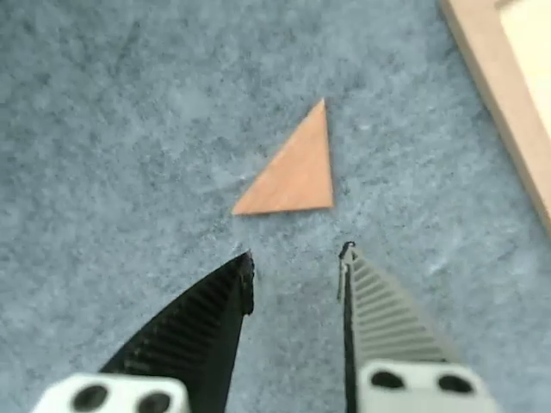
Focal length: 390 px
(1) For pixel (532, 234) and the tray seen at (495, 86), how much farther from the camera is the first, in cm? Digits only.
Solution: 2.7
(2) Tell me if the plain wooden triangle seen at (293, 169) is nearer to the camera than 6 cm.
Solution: Nope
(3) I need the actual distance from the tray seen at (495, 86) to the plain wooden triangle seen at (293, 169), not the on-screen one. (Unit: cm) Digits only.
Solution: 6.3
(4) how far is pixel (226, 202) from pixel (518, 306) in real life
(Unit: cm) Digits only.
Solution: 11.9
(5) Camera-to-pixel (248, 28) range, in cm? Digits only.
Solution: 11.7
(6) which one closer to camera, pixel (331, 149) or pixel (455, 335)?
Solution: pixel (331, 149)
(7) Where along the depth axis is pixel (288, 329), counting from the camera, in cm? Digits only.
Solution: 16.0
